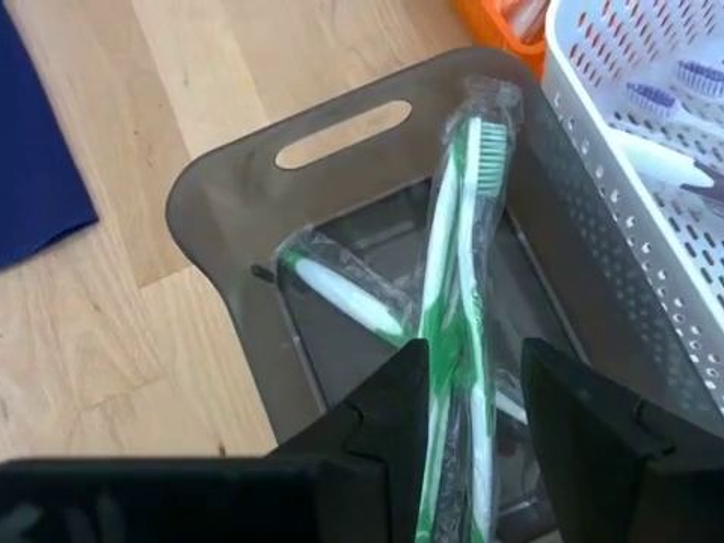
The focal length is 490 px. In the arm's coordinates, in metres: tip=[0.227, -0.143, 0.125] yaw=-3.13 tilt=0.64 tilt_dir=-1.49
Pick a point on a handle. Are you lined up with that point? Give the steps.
Handle: pixel (454, 376)
Where the gripper would land, going straight down: (463, 383)
Offset right in the image ≈ -0.003 m
Offset up in the image ≈ 0.003 m
Image right, in the arm's axes = (cos(yaw), sin(yaw)) = (cos(-3.13), sin(-3.13)) = (-1.000, -0.012)
Image up, in the arm's axes = (-sin(yaw), cos(yaw)) = (0.012, -1.000)
Move = offset right × image right + offset up × image up = -0.003 × (-1.000, -0.012) + 0.003 × (0.012, -1.000) = (0.003, -0.003) m
Goal = tip + move = (0.227, -0.143) + (0.003, -0.003) = (0.230, -0.146) m
Length of the move = √(0.003² + (-0.003)²) = 0.004 m
Lined up (within 0.02 m)? 0.004 < 0.02, so yes
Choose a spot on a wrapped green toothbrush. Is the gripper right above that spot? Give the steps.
Wrapped green toothbrush: pixel (460, 258)
Where the gripper would land, going straight down: (463, 383)
Offset right in the image ≈ 0.000 m
Offset up in the image ≈ 0.048 m
Image right, in the arm's axes = (cos(yaw), sin(yaw)) = (cos(-3.13), sin(-3.13)) = (-1.000, -0.012)
Image up, in the arm's axes = (-sin(yaw), cos(yaw)) = (0.012, -1.000)
Move = offset right × image right + offset up × image up = 0.000 × (-1.000, -0.012) + 0.048 × (0.012, -1.000) = (0.001, -0.048) m
Goal = tip + move = (0.227, -0.143) + (0.001, -0.048) = (0.228, -0.191) m
Length of the move = √(0.001² + (-0.048)²) = 0.048 m
Lined up (within 0.02 m)? 0.048 ≥ 0.02, so no
